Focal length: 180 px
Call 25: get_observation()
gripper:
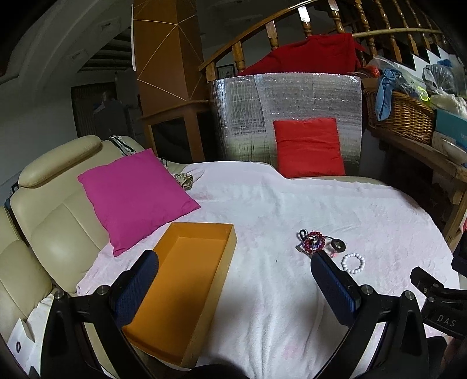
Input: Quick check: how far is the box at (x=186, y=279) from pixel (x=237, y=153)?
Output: 100.8 cm
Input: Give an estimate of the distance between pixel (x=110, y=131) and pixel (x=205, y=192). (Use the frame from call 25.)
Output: 413.6 cm
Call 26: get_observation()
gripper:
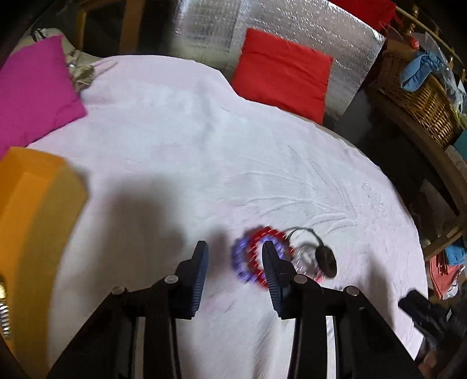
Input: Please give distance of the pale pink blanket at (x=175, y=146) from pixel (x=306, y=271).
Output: 24.6 cm
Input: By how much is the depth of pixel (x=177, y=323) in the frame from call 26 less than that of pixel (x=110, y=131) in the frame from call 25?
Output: 323.2 cm
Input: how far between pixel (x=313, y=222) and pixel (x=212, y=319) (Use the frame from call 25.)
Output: 40.2 cm
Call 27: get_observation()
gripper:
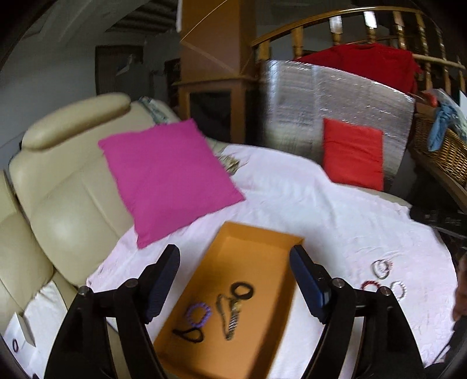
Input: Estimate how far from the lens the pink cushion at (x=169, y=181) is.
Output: 49.2 cm
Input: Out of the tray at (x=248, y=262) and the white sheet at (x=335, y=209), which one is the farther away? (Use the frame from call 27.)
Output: The white sheet
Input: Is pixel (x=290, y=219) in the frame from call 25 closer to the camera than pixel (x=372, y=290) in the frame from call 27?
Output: No
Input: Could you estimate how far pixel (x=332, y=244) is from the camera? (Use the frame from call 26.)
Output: 20.9 cm
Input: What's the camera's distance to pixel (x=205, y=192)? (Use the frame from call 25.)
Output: 81.3 cm
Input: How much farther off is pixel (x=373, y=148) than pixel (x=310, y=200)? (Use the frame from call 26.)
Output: 52.7 cm
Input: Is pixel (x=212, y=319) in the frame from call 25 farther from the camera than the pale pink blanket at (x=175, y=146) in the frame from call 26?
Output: Yes
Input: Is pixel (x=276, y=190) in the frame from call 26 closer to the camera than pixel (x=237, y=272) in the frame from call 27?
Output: Yes
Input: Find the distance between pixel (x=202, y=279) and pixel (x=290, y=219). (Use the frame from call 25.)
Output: 32.9 cm
